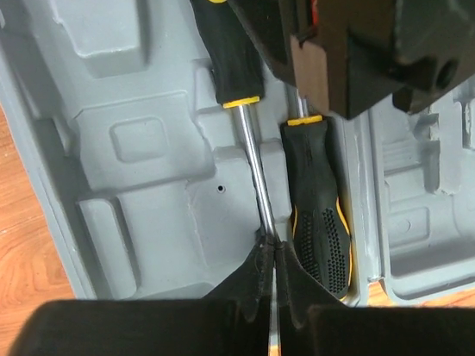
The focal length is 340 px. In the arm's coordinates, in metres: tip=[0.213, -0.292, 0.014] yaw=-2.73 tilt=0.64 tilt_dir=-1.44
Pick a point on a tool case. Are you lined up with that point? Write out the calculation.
Tool case: at (131, 151)
Where the gripper would land if lowered vertically: (272, 244)
Error right in the picture ~ -0.058 m
Error up in the picture ~ 0.042 m
Picture right, in the arm's axes = (cos(yaw), sin(yaw)) = (cos(-2.73), sin(-2.73)) = (-0.916, -0.400)
Picture up, in the arm's axes = (-sin(yaw), cos(yaw)) = (0.400, -0.916)
Move = error right * picture right + error up * picture up = -0.058 * (-0.916, -0.400) + 0.042 * (0.400, -0.916) = (0.070, -0.015) m
New position = tip + move = (0.213, -0.292) + (0.070, -0.015) = (0.283, -0.307) m
Length of the move = sqrt(0.070**2 + (-0.015)**2) = 0.072 m
Lined up (within 0.02 m)? 0.072 >= 0.02, so no
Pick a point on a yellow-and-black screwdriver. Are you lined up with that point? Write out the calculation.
Yellow-and-black screwdriver: at (321, 230)
Where the gripper would land if lowered vertically: (272, 244)
Error right in the picture ~ 0.016 m
Error up in the picture ~ 0.012 m
Picture right, in the arm's axes = (cos(yaw), sin(yaw)) = (cos(-2.73), sin(-2.73)) = (-0.916, -0.400)
Picture up, in the arm's axes = (-sin(yaw), cos(yaw)) = (0.400, -0.916)
Move = error right * picture right + error up * picture up = 0.016 * (-0.916, -0.400) + 0.012 * (0.400, -0.916) = (-0.010, -0.017) m
New position = tip + move = (0.213, -0.292) + (-0.010, -0.017) = (0.203, -0.309) m
Length of the move = sqrt((-0.010)**2 + (-0.017)**2) = 0.01972 m
Lined up (within 0.02 m)? 0.01972 < 0.02, so yes
